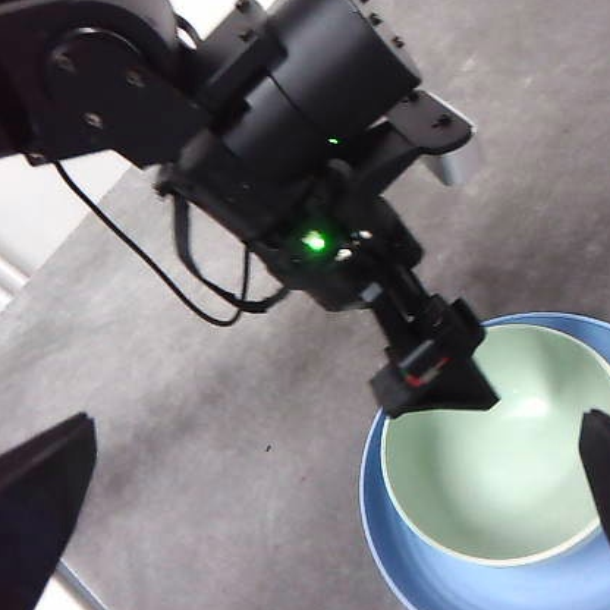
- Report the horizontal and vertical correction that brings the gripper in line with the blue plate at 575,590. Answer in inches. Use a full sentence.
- The in-plane displacement between the gripper axis and the blue plate at 575,590 amounts to 5 inches right and 8 inches down.
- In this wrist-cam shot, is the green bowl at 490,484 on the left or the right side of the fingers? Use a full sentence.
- Horizontally, the green bowl at 490,484 is offset from the gripper to the right.
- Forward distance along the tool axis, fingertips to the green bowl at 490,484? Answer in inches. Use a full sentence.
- The green bowl at 490,484 lies ahead of the gripper tips, along the gripper axis, by 9 inches.
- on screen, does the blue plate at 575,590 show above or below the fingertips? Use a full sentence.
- The blue plate at 575,590 appears below the fingertips in the frame.
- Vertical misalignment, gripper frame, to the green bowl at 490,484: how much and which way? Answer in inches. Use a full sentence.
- In the gripper's frame, the green bowl at 490,484 sits relative to its pointing line, up or down, at 7 inches down.
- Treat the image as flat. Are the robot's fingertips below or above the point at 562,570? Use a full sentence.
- In the image, the robot's fingertips are above the point at 562,570.
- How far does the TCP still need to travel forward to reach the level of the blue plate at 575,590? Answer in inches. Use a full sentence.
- Depth-wise, along the approach, the blue plate at 575,590 lies in front of the fingers by 6 inches.
